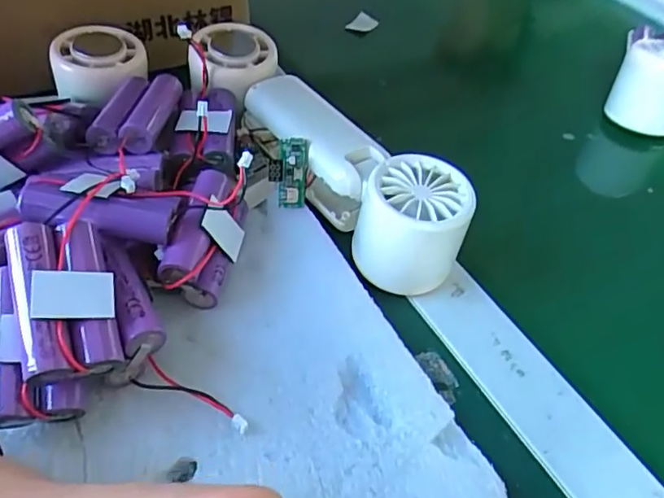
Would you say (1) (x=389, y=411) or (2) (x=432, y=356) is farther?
(2) (x=432, y=356)

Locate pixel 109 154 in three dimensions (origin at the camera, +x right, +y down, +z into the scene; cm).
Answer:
(-11.7, -5.0, 30.8)

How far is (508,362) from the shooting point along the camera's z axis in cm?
29.4

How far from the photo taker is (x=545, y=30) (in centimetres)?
157.2

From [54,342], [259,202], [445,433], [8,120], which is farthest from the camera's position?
[259,202]

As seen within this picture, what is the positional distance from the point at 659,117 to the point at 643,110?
1.3cm

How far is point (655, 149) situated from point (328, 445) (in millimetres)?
366

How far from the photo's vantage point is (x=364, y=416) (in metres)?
0.26

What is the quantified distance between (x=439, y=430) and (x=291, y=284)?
101 mm

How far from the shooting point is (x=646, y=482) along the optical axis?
0.26m

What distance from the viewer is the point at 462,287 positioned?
323 mm

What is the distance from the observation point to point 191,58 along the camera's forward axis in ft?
1.17

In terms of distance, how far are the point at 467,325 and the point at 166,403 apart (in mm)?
158

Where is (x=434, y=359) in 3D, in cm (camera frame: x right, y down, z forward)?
(5.1, 5.5, 29.1)

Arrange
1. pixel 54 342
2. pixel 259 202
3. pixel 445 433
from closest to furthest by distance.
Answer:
pixel 54 342
pixel 445 433
pixel 259 202

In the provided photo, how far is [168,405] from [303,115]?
20.0 cm

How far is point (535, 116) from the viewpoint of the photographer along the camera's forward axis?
1.88m

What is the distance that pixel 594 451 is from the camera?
264 millimetres

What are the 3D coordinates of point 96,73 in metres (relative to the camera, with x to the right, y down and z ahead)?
(-0.141, -0.105, 0.351)

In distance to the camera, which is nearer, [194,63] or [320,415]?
[320,415]

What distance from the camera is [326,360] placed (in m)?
0.27

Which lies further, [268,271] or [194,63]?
[194,63]

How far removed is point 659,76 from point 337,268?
0.29m
